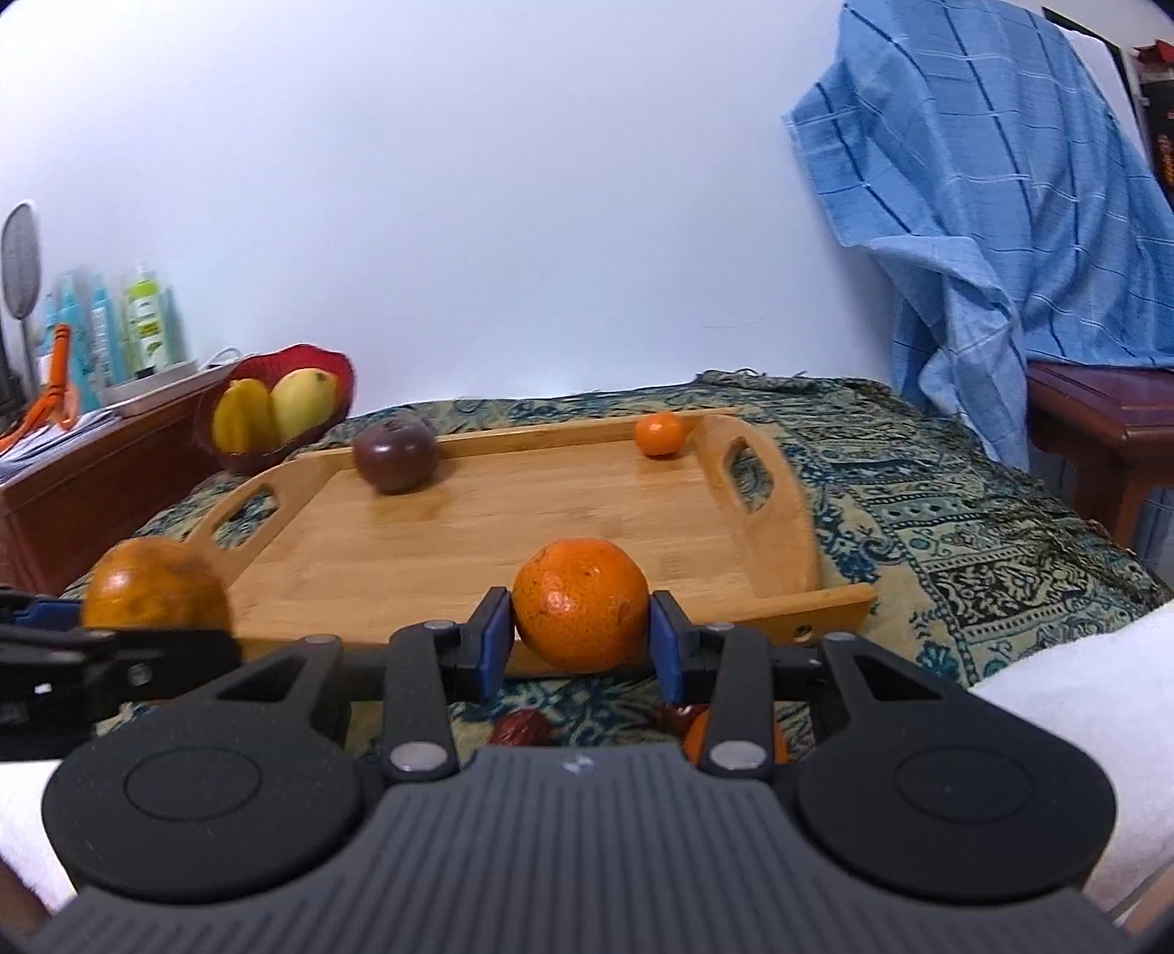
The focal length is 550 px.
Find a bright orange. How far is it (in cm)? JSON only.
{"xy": [580, 594], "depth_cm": 13.3}
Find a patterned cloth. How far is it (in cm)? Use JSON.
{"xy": [984, 571], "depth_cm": 23.3}
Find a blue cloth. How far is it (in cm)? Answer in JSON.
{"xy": [960, 144], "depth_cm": 49.1}
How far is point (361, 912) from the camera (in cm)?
3.2
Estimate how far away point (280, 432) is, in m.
0.543
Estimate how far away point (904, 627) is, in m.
0.209
